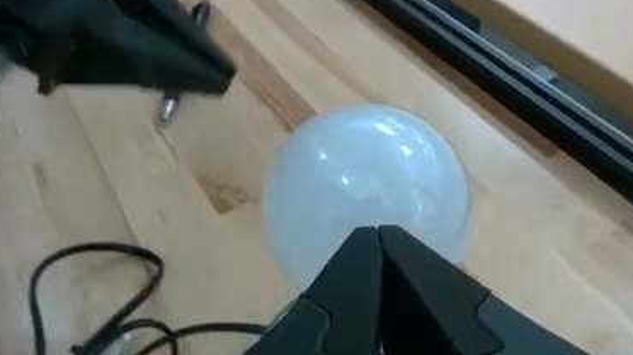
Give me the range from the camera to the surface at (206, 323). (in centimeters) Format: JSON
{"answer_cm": 28.0}
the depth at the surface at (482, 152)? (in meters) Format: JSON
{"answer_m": 0.339}
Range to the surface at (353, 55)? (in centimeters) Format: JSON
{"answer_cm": 41.3}
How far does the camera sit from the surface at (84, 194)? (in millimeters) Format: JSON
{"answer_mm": 344}
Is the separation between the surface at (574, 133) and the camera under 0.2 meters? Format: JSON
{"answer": false}
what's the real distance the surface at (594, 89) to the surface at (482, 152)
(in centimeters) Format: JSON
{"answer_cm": 11.1}
